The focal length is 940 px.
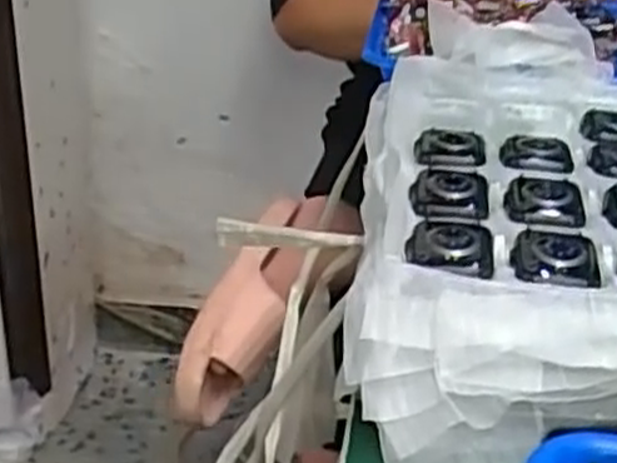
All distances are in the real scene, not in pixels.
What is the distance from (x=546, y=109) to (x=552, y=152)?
0.07 metres

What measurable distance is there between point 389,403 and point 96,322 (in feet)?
4.55

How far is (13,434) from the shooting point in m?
1.43

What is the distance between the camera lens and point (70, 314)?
165.3cm

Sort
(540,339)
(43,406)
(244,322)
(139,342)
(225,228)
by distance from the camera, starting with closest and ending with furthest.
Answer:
(540,339) < (225,228) < (244,322) < (43,406) < (139,342)

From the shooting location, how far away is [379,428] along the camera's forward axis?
0.39m

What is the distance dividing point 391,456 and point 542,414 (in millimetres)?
65

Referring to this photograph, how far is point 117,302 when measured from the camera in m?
1.66

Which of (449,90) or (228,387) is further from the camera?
(228,387)

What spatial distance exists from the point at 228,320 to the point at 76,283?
0.77 meters

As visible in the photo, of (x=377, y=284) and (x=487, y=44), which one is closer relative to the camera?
(x=377, y=284)

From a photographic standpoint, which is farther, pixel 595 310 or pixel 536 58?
pixel 536 58

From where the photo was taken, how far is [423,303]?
0.40 metres

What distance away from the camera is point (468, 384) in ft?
1.25

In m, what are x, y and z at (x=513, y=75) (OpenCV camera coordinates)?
(0.134, -0.102, 0.605)

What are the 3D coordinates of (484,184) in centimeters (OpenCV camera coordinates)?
(8.9, -2.4, 46.9)

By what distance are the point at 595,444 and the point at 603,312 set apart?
55 mm

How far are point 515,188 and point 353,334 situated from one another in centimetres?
12.9

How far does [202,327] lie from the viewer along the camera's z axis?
3.034ft

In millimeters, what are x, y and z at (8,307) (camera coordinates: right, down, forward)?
(-424, 107, 1397)

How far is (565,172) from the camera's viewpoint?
47.4 cm

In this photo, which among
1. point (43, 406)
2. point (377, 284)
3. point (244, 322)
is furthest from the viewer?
point (43, 406)

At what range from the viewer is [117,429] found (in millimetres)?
1527
